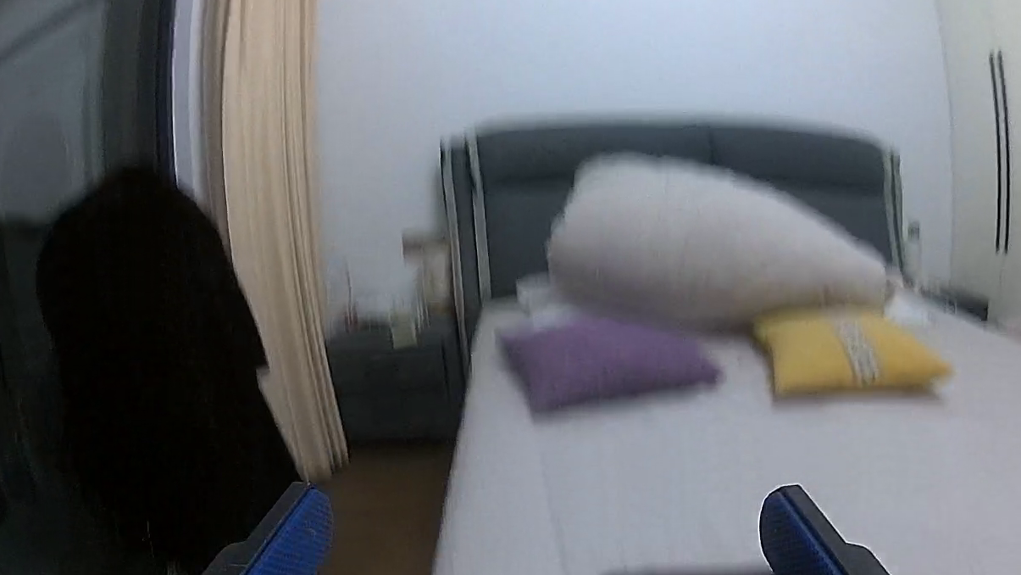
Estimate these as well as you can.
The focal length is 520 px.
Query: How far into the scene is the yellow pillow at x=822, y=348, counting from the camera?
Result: Depth: 108.5 cm.
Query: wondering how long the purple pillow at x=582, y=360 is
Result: Maybe 44.0 cm.
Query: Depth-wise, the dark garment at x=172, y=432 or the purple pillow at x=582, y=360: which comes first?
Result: Closer: the dark garment
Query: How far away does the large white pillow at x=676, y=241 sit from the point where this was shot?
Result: 149.4 cm.
